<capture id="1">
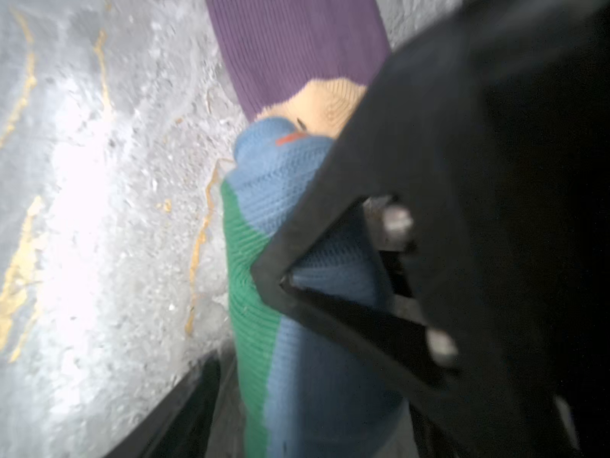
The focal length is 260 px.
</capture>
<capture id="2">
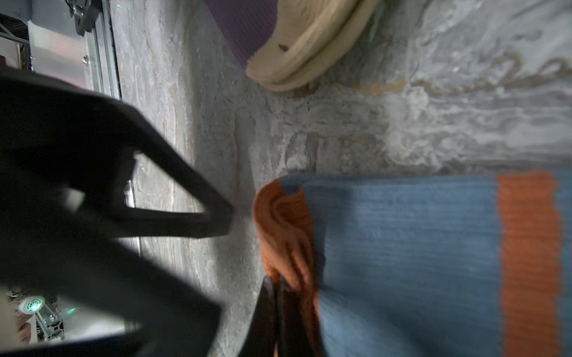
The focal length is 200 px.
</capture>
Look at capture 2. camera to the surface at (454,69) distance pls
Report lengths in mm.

~62 millimetres

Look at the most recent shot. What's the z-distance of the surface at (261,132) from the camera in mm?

~107 millimetres

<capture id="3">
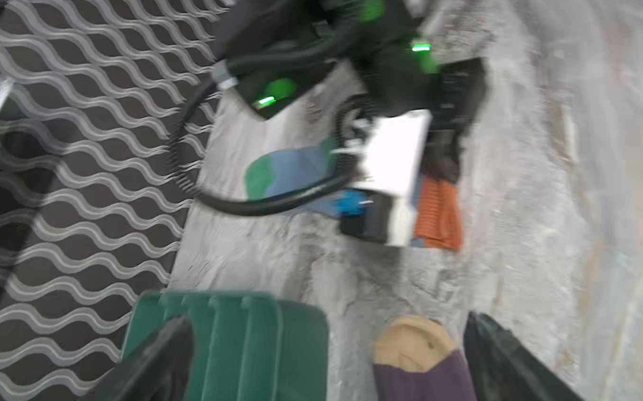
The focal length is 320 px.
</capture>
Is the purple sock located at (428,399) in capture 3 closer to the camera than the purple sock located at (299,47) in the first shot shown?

No

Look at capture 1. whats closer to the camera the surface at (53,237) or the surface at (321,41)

The surface at (53,237)

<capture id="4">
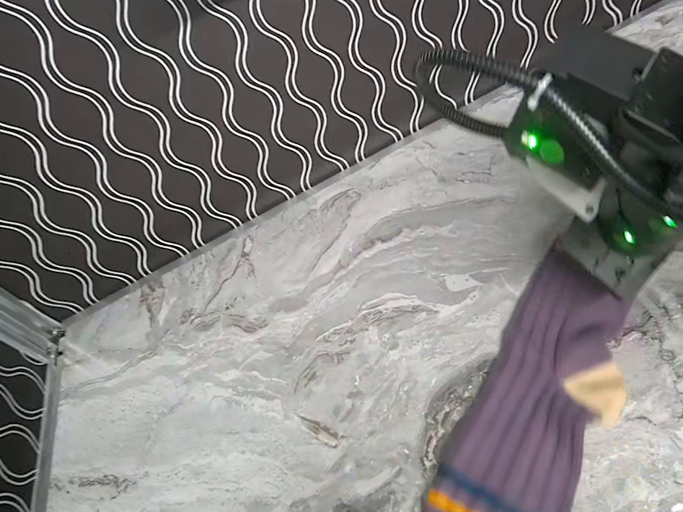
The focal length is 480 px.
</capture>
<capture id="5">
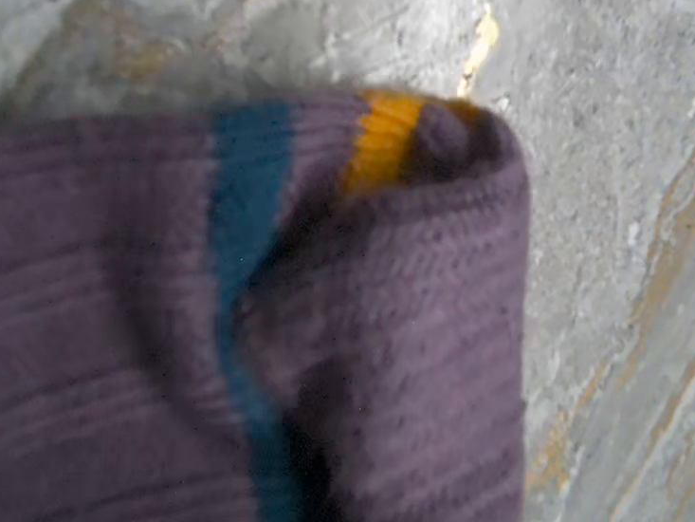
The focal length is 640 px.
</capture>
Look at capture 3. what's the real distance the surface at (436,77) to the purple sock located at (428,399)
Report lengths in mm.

~235 millimetres

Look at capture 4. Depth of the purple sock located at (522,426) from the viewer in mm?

~330 millimetres

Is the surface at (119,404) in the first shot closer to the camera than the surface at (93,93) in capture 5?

No

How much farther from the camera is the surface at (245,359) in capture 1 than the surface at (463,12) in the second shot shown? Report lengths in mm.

25 millimetres

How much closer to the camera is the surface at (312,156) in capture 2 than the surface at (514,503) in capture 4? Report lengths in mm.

218 millimetres

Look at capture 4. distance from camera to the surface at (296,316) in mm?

~525 millimetres

